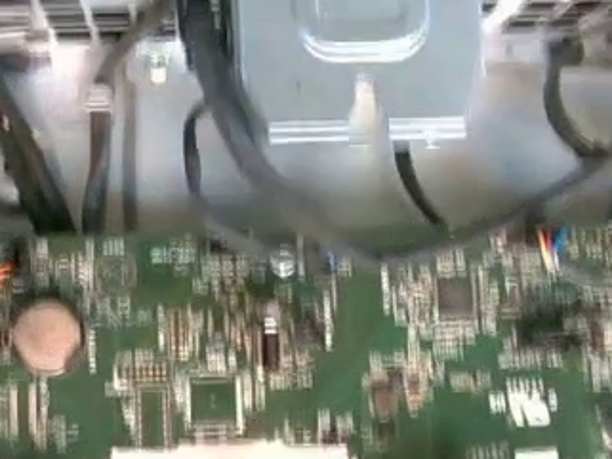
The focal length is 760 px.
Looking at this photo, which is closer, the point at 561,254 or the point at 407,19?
the point at 407,19

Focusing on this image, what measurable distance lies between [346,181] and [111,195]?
0.07 metres

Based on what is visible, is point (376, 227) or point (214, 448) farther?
point (376, 227)

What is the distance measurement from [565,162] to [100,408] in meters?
0.17

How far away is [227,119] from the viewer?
162 millimetres

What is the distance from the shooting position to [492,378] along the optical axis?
235mm

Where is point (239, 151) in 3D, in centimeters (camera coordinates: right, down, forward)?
(-1.5, -1.7, 16.6)

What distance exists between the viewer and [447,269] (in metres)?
0.24

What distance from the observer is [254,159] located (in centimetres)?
16.8

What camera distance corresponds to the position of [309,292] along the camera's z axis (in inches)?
9.06

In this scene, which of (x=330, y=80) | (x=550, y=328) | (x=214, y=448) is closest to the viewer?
(x=330, y=80)

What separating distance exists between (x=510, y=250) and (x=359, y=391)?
0.206 feet

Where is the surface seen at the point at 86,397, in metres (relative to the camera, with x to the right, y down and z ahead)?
(-0.065, 0.050, 0.216)

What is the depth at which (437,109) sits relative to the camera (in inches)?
6.13

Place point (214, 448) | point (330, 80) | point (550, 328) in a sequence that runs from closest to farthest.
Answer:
point (330, 80), point (214, 448), point (550, 328)

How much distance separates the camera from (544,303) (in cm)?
24.0

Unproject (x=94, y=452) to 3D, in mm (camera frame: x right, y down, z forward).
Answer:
(-62, 66, 215)

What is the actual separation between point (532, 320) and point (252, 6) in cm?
13.7

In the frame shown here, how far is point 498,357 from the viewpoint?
0.24m

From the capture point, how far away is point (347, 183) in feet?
0.81

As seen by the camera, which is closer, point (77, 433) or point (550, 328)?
point (77, 433)

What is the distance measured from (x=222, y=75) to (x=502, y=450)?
0.14m
